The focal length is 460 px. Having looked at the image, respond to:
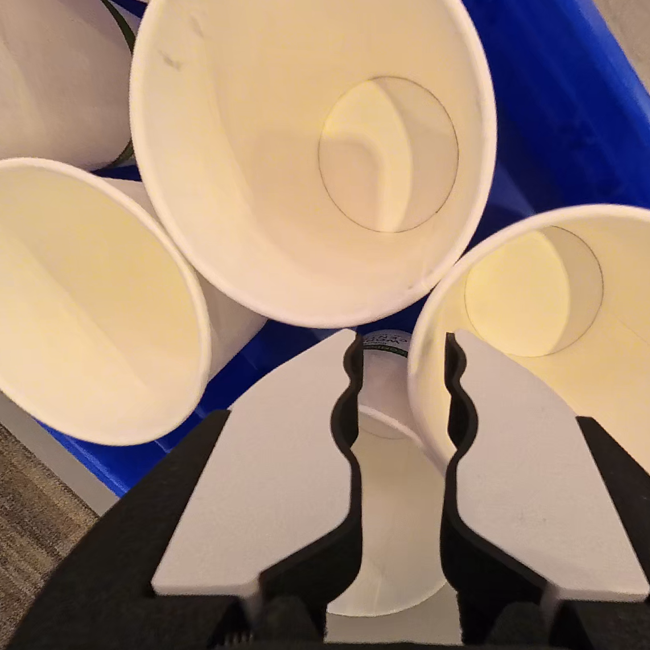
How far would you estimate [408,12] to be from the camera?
0.11 m

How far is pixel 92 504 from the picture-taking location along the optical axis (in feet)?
1.16

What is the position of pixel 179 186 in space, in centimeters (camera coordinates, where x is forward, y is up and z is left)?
(13.6, 3.6, 3.6)

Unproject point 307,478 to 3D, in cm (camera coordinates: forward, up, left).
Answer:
(7.9, -2.7, 0.2)

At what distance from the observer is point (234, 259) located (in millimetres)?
140

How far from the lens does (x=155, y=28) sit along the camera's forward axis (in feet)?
0.39

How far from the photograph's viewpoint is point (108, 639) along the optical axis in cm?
5.9

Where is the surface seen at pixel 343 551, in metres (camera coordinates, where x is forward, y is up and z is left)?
(0.069, -0.035, -0.003)

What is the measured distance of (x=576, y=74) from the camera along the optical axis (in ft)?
0.36

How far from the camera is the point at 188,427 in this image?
0.22 meters

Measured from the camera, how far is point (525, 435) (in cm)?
8.2

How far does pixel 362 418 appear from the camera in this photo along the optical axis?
0.25 m
